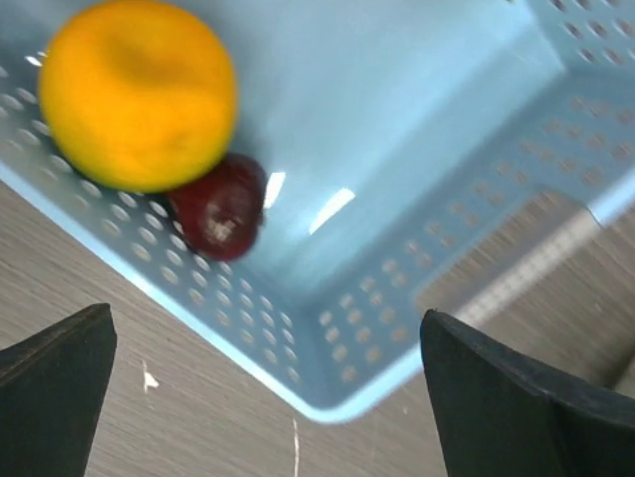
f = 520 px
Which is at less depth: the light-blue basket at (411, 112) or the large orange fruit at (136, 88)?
large orange fruit
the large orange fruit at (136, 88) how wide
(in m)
0.073
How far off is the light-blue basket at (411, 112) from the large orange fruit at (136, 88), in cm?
14.5
